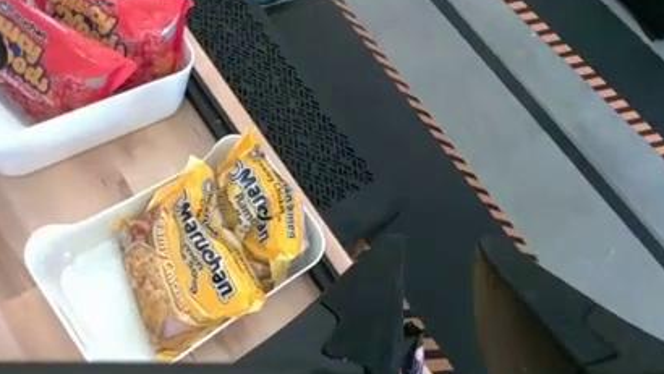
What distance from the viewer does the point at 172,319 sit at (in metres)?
0.423

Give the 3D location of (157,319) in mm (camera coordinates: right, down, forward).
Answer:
(-135, 104, 433)

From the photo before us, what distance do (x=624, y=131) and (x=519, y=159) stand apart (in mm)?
545

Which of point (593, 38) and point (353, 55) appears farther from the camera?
point (593, 38)

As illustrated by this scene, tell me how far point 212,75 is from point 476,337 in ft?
3.686

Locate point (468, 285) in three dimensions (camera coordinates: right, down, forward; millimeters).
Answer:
(397, 284, 1481)

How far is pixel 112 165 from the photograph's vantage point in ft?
1.716

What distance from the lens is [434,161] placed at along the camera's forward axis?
1.633 meters

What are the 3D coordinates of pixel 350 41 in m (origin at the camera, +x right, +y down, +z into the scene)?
(0.067, -0.492, 1.752)

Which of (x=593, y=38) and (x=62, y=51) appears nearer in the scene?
(x=62, y=51)

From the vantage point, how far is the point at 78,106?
1.550 feet

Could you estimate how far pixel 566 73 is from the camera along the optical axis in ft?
6.493

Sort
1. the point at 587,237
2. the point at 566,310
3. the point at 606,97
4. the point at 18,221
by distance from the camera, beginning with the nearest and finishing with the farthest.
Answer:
the point at 566,310, the point at 18,221, the point at 587,237, the point at 606,97

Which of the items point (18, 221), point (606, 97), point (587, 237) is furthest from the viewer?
point (606, 97)

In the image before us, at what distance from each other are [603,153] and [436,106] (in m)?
0.683

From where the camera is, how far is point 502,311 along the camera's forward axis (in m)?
0.086

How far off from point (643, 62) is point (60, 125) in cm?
235.1

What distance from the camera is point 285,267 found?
1.464ft

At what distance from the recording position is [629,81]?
2043mm

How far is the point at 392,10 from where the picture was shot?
1886 millimetres

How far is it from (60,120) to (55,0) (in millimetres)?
124

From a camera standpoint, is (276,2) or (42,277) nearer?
(42,277)

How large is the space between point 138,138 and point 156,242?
0.142 metres
